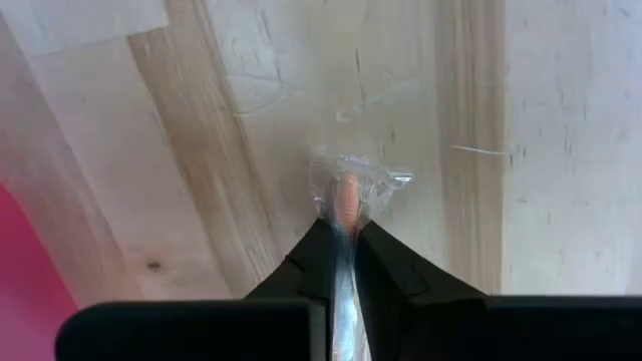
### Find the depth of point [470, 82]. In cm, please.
I'd estimate 8.4 centimetres.

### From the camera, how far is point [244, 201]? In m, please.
0.100 metres or so.

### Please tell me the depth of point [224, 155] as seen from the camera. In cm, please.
Depth: 9.4 centimetres.

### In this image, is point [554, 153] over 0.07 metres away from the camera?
yes

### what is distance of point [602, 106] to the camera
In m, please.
Somewhere near 0.085 metres.

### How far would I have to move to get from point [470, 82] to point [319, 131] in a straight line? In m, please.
roughly 0.042 metres

